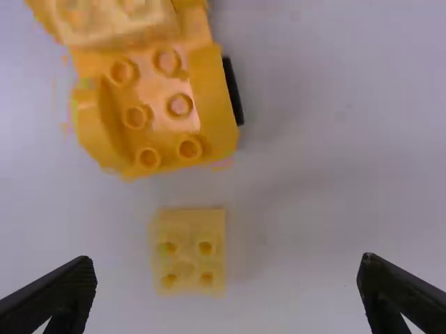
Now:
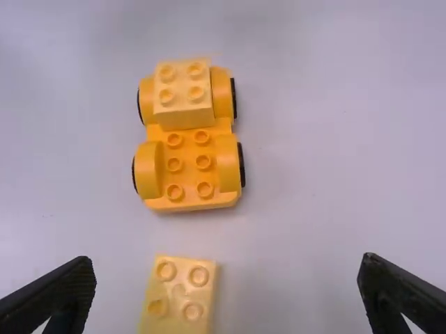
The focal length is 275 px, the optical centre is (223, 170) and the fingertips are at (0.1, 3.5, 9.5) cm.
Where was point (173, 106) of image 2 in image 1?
[99, 29]
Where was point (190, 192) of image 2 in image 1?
[171, 151]
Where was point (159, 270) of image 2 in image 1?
[160, 245]
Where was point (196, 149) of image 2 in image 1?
[161, 85]
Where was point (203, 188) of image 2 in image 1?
[187, 148]
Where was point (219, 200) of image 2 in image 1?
[212, 155]
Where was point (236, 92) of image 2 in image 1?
out of view
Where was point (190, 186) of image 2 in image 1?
[169, 146]
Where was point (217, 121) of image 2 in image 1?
[182, 21]
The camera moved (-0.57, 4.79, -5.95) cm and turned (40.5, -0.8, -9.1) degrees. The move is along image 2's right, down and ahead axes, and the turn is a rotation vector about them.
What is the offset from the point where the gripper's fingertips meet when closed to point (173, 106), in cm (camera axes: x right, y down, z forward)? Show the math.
Match in image 1: (99, 29)
Lens distortion: small
Corrected for the turn = (99, 29) rotated by (-40.5, 0.8, 9.1) degrees = (123, 219)
Disparity in y = 219 - 106 = 113 px
Pixels from centre = 219 - 170 = 49 px
Depth = (focal length * move down - pixels from centre * move ahead) / disparity = (275 * 4.79 - 49 * (-5.95)) / 113 = (1317.25 - (-291.55)) / 113 = 1608.8 / 113 = 14.2 cm
Right of the camera = (x - centre x) * depth / focal length = (173 - 223) * 14.2 / 275 = -2.6 cm
Down from the camera = (y - centre y) * depth / focal length = (106 - 170) * 14.2 / 275 = -3.3 cm
From the fingertips = (right, down, depth) - fingertips = (-2.6, -3.3, 14.2) - (0.1, 3.5, 9.5) = (-2.7, -6.8, 4.7) cm
Is that point where the fingertips would close? no
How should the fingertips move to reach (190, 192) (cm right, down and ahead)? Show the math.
Match in image 1: (171, 151)
Lens distortion: small
Corrected for the turn = (171, 151) rotated by (-40.5, 0.8, 9.1) degrees = (150, 361)
Disparity in y = 361 - 192 = 169 px
Pixels from centre = 361 - 170 = 191 px
Depth = (focal length * move down - pixels from centre * move ahead) / disparity = (275 * 4.79 - 191 * (-5.95)) / 169 = (1317.25 - (-1136.45)) / 169 = 2453.7 / 169 = 14.5 cm
Right of the camera = (x - centre x) * depth / focal length = (190 - 223) * 14.5 / 275 = -1.7 cm
Down from the camera = (y - centre y) * depth / focal length = (192 - 170) * 14.5 / 275 = 1.2 cm
From the fingertips = (right, down, depth) - fingertips = (-1.7, 1.2, 14.5) - (0.1, 3.5, 9.5) = (-1.8, -2.3, 5.0) cm
Is that point where the fingertips would close? no
